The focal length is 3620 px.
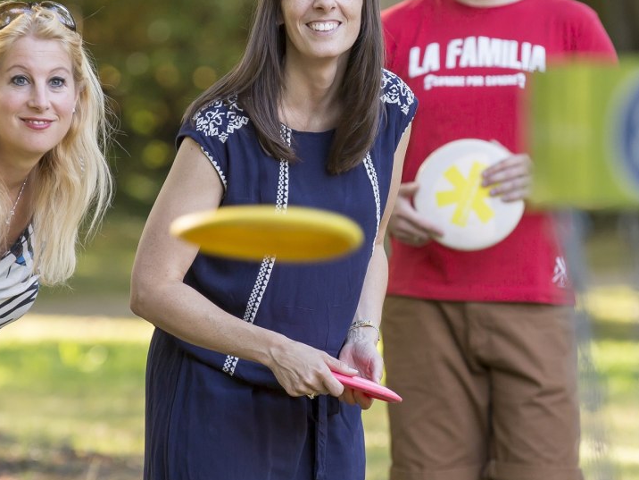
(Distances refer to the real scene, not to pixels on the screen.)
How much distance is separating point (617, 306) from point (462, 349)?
24188 mm

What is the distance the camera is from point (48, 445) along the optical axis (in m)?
18.5

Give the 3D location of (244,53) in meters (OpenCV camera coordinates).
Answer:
(-0.16, -0.39, 7.57)

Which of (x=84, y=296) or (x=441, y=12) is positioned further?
(x=84, y=296)

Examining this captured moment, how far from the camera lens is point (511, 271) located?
9.62 meters

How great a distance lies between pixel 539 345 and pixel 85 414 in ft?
37.5

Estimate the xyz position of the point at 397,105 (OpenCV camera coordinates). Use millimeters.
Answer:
(172, -298, 7982)

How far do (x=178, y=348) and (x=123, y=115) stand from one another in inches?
1788

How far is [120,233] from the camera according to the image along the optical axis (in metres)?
49.7

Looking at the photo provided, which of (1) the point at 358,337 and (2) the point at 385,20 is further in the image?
(2) the point at 385,20

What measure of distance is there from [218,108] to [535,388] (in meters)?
2.38

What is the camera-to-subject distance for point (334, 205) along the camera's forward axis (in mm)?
7561

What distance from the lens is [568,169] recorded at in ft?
14.4

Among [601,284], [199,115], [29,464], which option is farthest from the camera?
[601,284]

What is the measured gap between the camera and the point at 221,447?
24.0 feet

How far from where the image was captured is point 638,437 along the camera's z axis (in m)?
19.3

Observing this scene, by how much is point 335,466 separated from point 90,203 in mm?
783

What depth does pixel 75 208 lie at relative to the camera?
24.8 feet

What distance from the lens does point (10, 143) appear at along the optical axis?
734 cm

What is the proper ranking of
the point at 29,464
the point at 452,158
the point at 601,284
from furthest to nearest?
the point at 601,284 > the point at 29,464 > the point at 452,158

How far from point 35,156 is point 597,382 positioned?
2.64 m

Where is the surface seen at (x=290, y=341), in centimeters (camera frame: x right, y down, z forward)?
(-6, 19, 694)

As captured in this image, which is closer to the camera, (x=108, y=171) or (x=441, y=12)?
(x=108, y=171)
